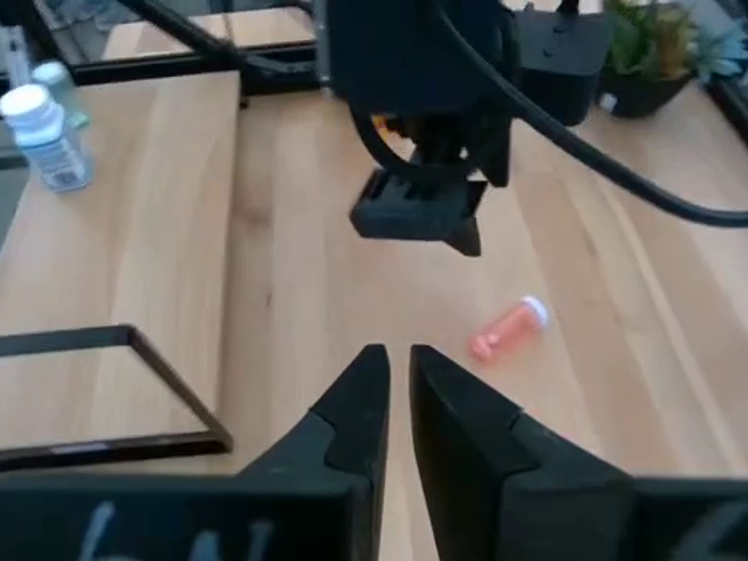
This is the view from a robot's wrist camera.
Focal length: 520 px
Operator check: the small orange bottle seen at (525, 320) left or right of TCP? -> right
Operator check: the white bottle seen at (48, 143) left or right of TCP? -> left
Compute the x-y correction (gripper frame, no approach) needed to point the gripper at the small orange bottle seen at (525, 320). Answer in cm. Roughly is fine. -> right: 13cm, then down: 12cm
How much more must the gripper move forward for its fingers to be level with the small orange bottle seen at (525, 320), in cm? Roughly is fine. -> 29cm
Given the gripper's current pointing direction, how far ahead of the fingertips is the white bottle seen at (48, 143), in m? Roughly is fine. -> 0.36m
